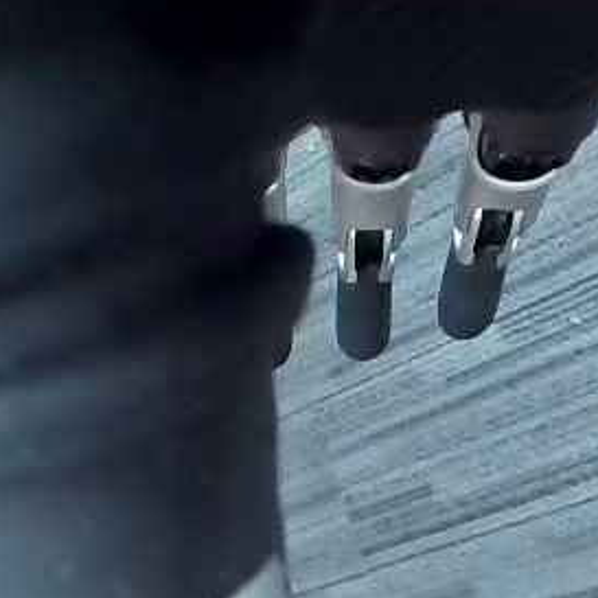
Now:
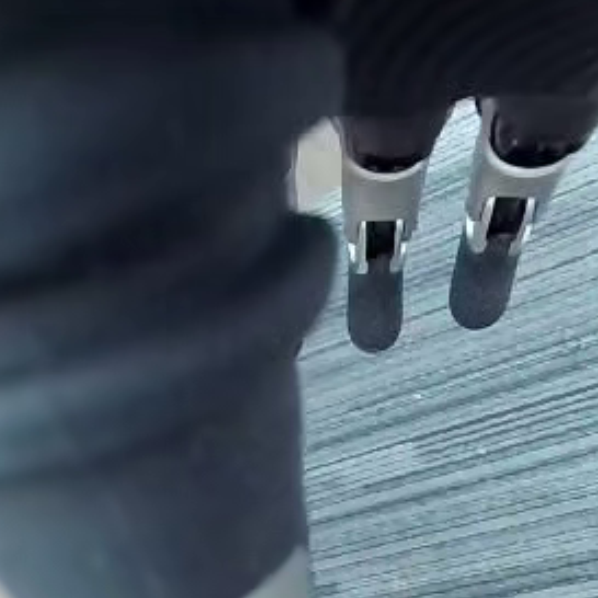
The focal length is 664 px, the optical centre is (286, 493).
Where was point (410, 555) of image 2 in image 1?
[508, 443]
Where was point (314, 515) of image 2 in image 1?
[396, 420]
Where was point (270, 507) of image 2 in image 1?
on the gripper
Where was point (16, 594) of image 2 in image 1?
on the gripper
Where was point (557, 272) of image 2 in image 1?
out of view
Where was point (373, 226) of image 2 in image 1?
on the gripper
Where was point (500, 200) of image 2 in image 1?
on the gripper
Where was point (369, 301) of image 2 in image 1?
on the gripper
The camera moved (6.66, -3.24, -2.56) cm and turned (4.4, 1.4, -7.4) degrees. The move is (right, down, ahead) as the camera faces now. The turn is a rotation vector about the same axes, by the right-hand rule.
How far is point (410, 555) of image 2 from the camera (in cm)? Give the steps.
Match in image 1: (508, 443)
Lens distortion: small
With the camera's turn undone = (508, 443) rotated by (-4.4, -1.4, 7.4) degrees = (491, 522)
Disparity in x = 491 − 410 = 81 px
Pixels from centre = 491 − 286 = 205 px
Depth = (focal length × move right − pixels from centre × move ahead) / disparity = (664 × 6.66 − 205 × (-2.56)) / 81 = (4422.24 − (-524.8)) / 81 = 4947.04 / 81 = 61.1 cm
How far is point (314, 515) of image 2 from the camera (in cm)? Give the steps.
Match in image 1: (396, 420)
Lens distortion: small
With the camera's turn undone = (396, 420) rotated by (-4.4, -1.4, 7.4) degrees = (384, 485)
Disparity in x = 384 − 314 = 70 px
Pixels from centre = 384 − 286 = 98 px
Depth = (focal length × move right − pixels from centre × move ahead) / disparity = (664 × 6.66 − 98 × (-2.56)) / 70 = (4422.24 − (-250.88)) / 70 = 4673.12 / 70 = 66.8 cm
